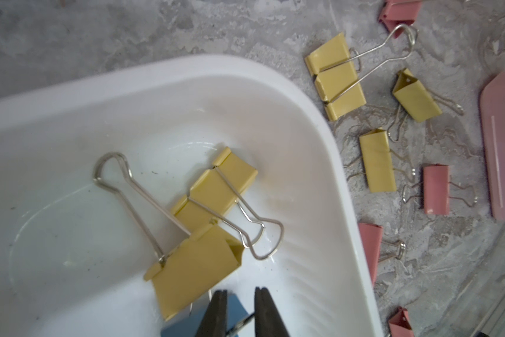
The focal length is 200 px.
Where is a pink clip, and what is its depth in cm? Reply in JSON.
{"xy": [401, 11], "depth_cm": 17.0}
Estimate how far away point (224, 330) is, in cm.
7.5
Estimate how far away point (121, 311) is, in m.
0.109
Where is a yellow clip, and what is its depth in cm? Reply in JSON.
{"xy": [410, 93], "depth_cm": 18.1}
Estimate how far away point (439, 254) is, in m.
0.254
